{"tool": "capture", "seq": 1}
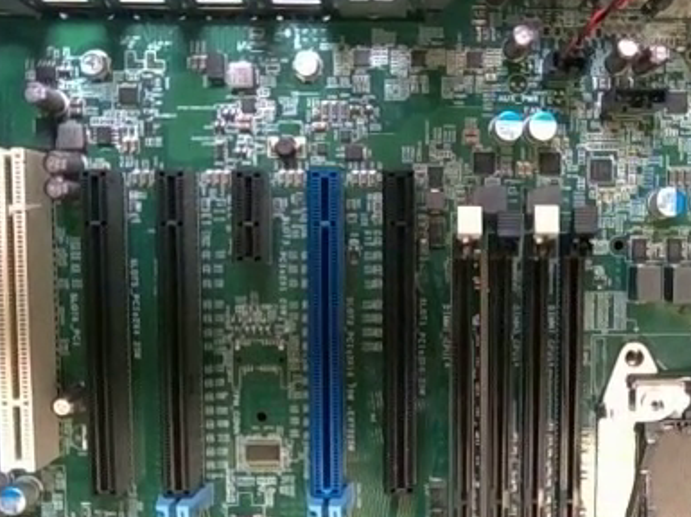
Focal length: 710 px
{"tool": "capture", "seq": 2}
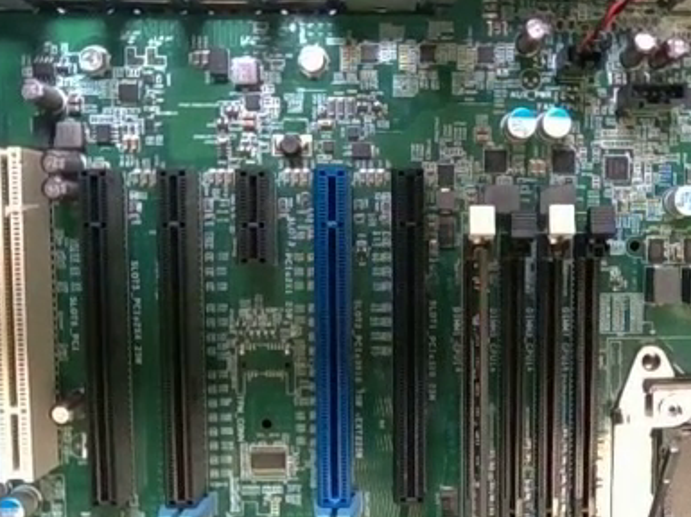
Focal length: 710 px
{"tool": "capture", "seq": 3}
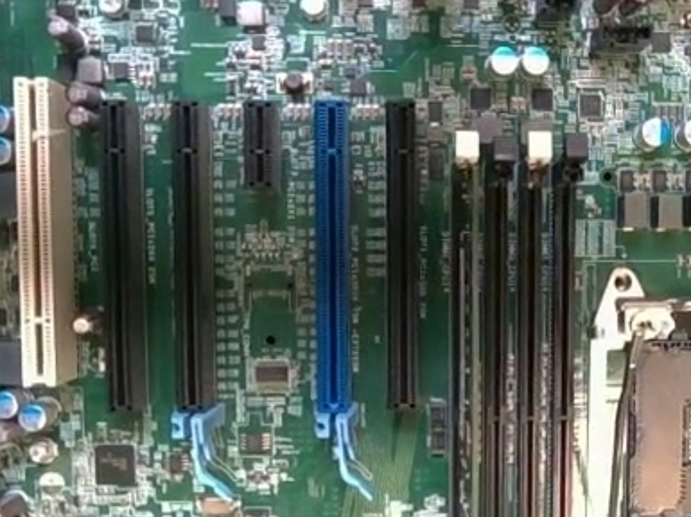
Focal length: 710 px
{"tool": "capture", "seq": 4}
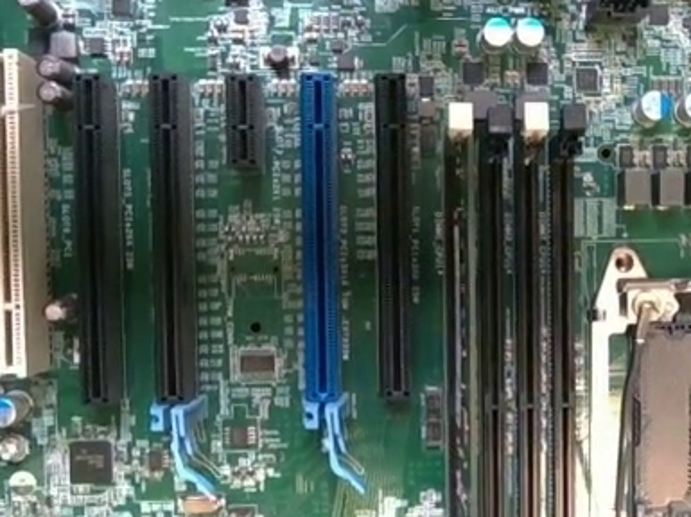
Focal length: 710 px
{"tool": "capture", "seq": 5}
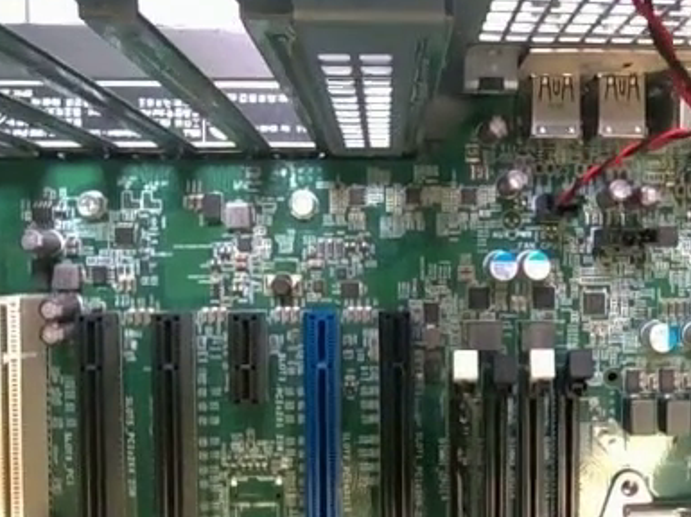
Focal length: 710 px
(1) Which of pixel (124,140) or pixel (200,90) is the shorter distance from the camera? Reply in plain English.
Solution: For pixel (124,140) versus pixel (200,90), closer to the camera is pixel (200,90).
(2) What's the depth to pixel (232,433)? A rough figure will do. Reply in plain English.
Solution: From the lens, pixel (232,433) is about 0.20 metres away.
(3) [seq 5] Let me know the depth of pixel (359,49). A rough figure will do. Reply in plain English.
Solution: From where the picture was taken, pixel (359,49) is about 0.10 metres away.
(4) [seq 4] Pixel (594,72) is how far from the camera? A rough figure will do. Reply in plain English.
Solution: Pixel (594,72) lies at roughly 0.20 metres from the camera.
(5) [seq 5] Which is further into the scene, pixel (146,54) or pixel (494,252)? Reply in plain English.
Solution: Between pixel (146,54) and pixel (494,252), the more distant from the lens is pixel (494,252).
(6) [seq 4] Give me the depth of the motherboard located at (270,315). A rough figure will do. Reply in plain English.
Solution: The motherboard located at (270,315) sits 0.21 metres from the camera.
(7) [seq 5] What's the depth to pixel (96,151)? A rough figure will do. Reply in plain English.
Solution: Seen from the camera, pixel (96,151) lies at a depth of 0.20 metres.
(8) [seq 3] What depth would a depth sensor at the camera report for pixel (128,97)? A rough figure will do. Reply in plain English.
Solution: From the lens, pixel (128,97) is about 0.22 metres away.
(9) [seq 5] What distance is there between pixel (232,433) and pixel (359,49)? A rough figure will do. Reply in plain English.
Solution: The Euclidean distance from pixel (232,433) to pixel (359,49) measures 0.13 metres.
